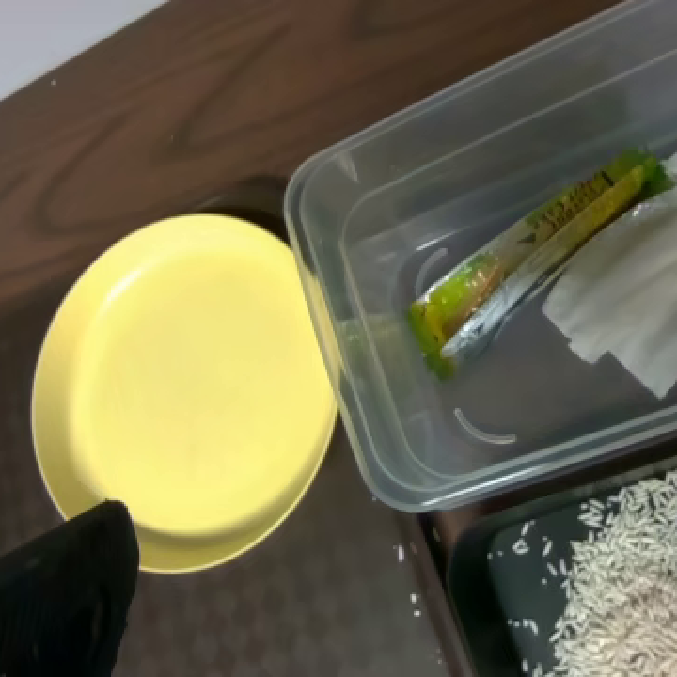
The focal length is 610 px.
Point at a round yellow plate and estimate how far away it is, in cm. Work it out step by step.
Pixel: (183, 405)
Endpoints: (131, 236), (223, 561)
Size in pixels = sqrt((223 - 131)^2 + (561 - 236)^2) = 338 px
True size: about 18.6 cm
Distance = focal length * true size / size in pixels = 610 * 18.6 / 338 = 33.6 cm
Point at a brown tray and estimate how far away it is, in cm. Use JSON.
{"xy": [305, 610], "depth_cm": 29.4}
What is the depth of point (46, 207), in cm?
39.4
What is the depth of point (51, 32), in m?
0.391
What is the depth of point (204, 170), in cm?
36.3
